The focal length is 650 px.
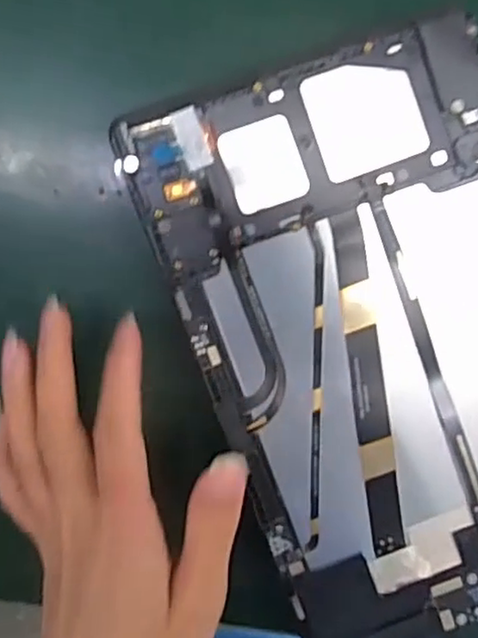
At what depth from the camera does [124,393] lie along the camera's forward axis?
0.813ft

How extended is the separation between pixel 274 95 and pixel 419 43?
0.061 m

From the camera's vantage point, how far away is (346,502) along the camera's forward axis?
27.3 centimetres

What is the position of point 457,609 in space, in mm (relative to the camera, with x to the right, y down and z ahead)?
(94, 122, 275)

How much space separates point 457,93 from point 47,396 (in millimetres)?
197

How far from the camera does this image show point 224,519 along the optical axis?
0.247 m

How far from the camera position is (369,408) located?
0.871ft

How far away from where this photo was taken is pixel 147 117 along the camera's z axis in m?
0.251

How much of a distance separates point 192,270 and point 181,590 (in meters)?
0.119

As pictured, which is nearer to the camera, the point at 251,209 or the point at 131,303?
the point at 251,209

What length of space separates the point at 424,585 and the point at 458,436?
0.066m

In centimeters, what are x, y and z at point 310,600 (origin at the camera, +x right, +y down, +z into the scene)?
(3.1, 11.6, 27.6)

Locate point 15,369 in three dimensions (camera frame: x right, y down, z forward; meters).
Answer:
(-0.083, 0.018, 0.257)

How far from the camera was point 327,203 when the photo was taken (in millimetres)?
255

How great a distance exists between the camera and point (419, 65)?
246 millimetres

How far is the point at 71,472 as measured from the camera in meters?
0.251

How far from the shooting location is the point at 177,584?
251 mm

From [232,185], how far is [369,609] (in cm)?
18.5
